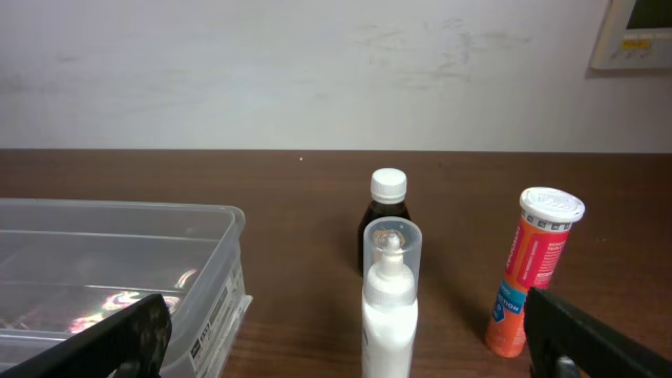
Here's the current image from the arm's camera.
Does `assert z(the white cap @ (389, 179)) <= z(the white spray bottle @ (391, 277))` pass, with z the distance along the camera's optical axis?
No
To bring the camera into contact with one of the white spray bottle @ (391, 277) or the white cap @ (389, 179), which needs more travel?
The white cap
